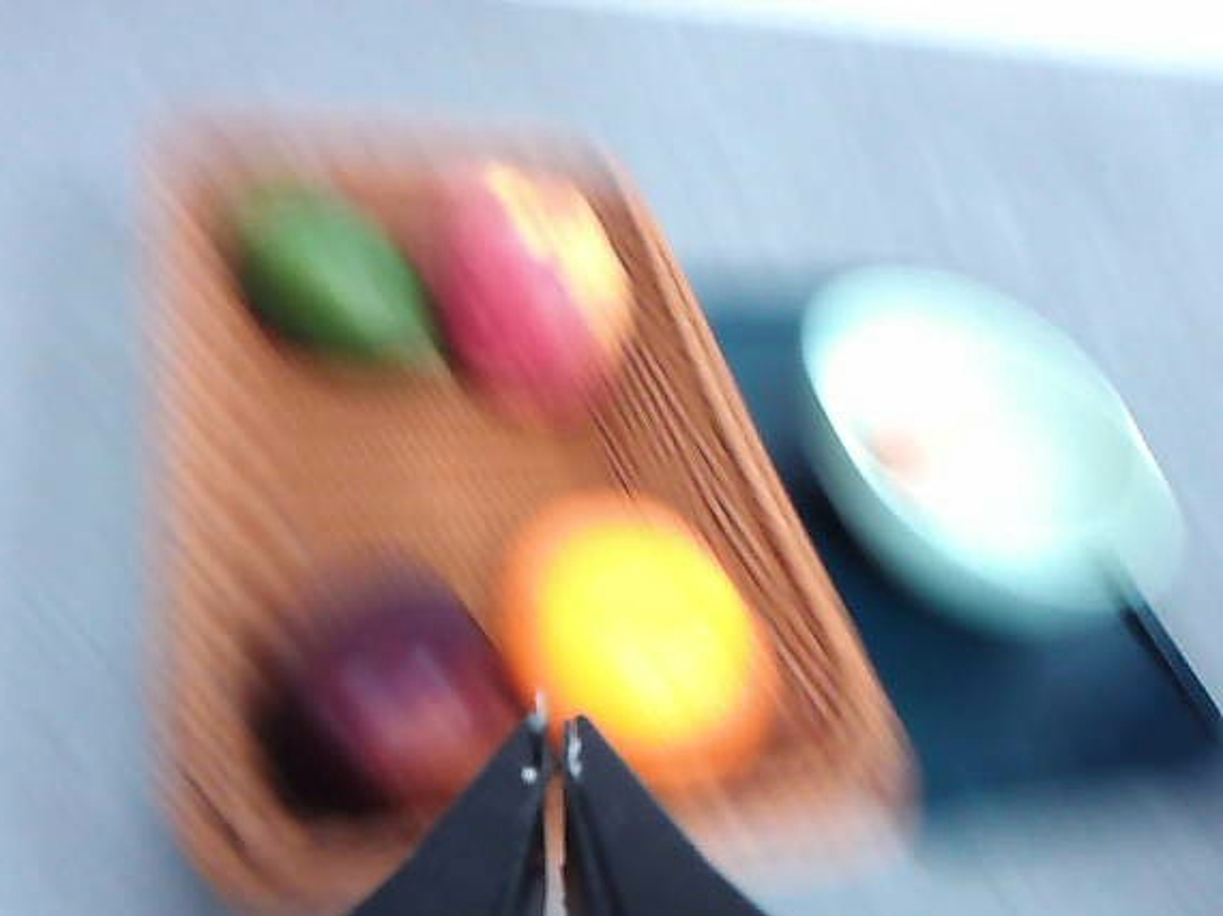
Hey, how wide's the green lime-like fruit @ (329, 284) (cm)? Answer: I'd say 6.9 cm.
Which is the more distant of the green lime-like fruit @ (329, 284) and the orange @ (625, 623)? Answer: The farther one is the green lime-like fruit.
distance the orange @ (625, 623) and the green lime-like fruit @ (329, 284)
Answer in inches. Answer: I'd say 6.9 in.
